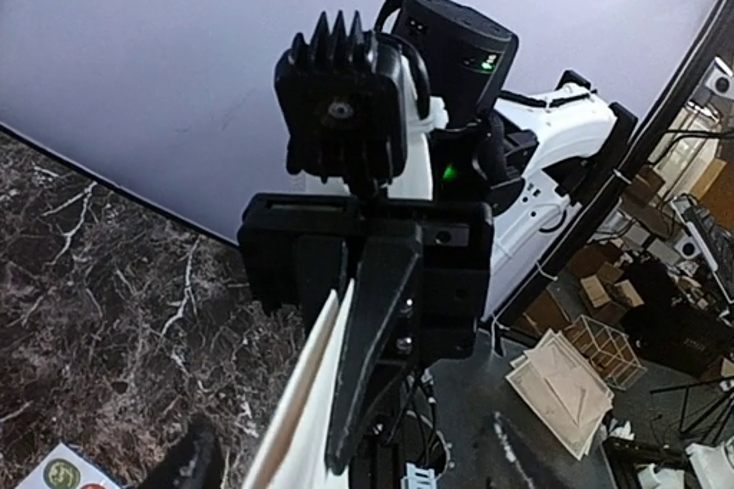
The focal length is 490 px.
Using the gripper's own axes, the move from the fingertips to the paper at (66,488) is 9 inches to the left, 11 inches down and 5 inches forward.
